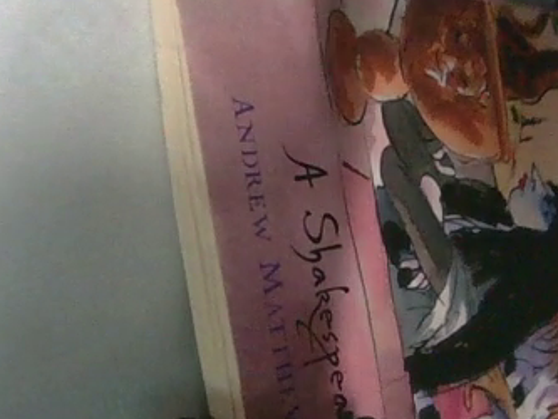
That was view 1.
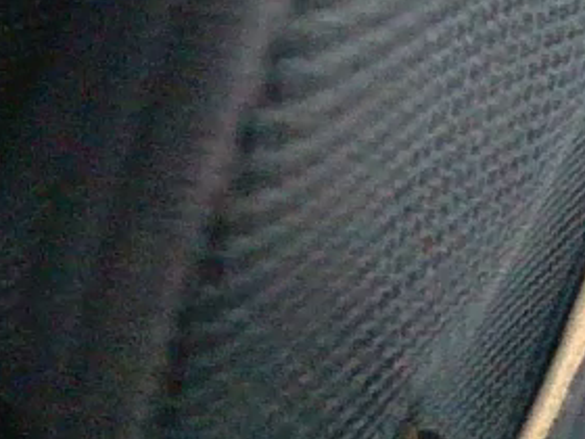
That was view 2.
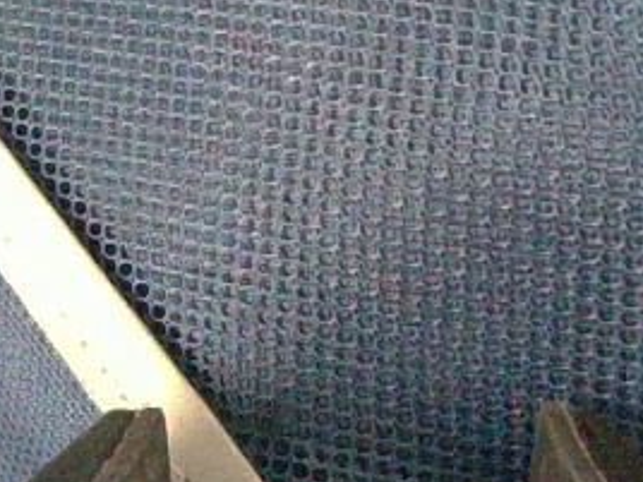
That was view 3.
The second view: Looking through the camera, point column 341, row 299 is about 0.069 meters away.
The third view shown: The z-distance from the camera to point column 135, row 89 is 0.100 meters.
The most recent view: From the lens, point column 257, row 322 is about 0.095 meters away.
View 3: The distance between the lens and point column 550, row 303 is 0.091 meters.
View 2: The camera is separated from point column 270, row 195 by 0.060 meters.
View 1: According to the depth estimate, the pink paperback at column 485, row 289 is 0.135 meters from the camera.
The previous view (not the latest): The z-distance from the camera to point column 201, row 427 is 0.063 meters.
